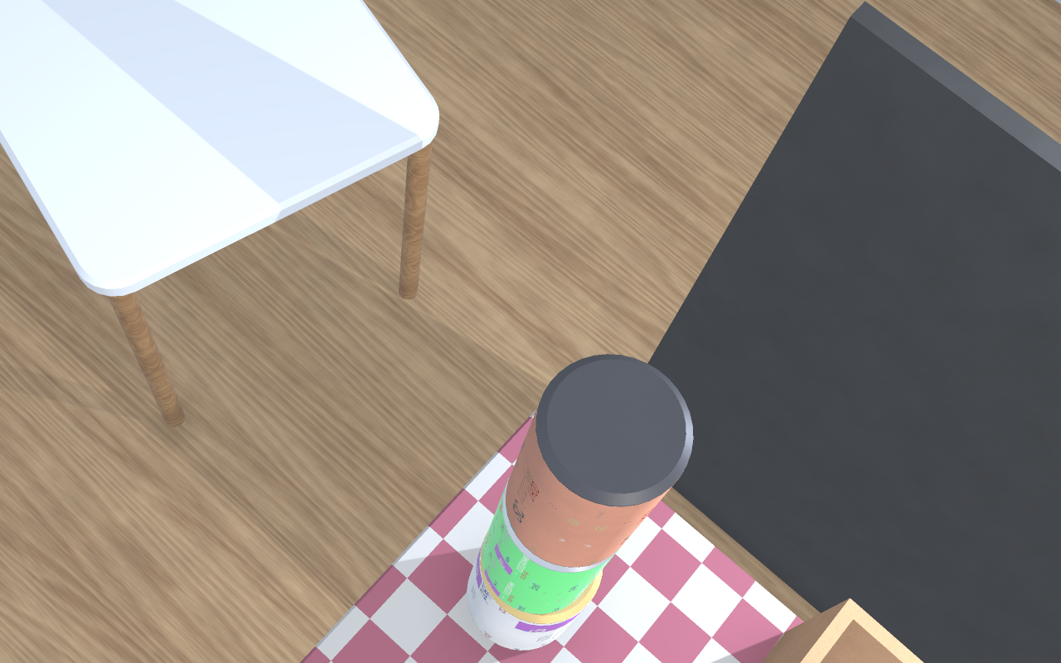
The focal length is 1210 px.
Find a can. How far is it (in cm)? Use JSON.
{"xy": [597, 458], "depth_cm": 48.7}
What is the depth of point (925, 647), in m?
1.533
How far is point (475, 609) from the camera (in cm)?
77.6
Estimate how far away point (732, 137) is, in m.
1.981
